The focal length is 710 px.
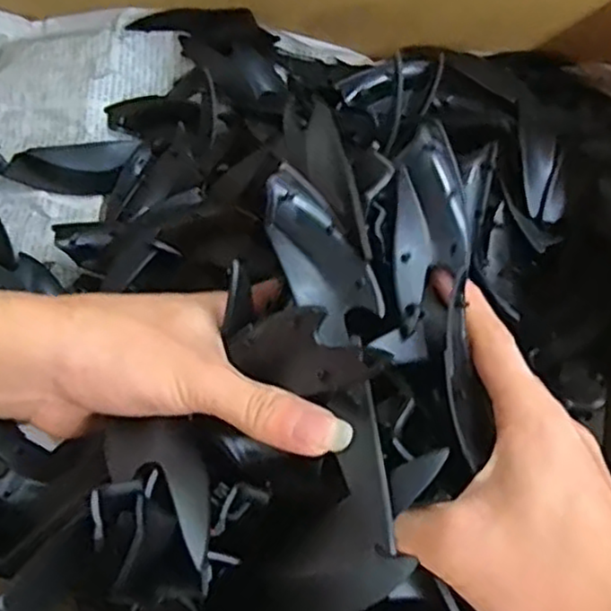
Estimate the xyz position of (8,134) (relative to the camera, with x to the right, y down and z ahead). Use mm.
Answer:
(-200, -116, 487)

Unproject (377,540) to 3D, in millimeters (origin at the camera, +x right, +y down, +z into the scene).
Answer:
(25, 82, 251)

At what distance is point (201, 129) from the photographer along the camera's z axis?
1.472 feet

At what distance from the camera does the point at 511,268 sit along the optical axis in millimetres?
382

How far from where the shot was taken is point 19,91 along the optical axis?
0.484 metres

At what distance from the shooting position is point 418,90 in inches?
17.64

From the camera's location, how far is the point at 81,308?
27.7cm

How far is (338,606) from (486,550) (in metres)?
0.062

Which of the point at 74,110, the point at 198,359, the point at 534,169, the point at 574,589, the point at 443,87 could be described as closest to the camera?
the point at 574,589

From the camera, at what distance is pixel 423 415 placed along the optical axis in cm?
29.0

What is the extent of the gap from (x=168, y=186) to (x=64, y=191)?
0.256 feet

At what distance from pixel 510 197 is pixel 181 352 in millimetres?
211

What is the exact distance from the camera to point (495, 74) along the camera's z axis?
0.441m

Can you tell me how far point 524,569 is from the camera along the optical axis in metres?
0.228

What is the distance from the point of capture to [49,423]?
287 mm

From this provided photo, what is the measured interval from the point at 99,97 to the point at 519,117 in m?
0.274

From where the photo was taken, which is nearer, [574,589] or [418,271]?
[574,589]

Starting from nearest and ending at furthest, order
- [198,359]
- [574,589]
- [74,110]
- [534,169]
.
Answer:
[574,589] → [198,359] → [534,169] → [74,110]

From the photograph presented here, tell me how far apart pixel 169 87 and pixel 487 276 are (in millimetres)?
259

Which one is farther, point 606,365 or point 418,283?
point 606,365

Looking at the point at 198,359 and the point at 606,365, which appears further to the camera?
the point at 606,365

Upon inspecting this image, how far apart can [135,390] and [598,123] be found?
333 mm

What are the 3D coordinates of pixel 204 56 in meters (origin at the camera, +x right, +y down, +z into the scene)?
(-0.067, -0.165, 0.471)
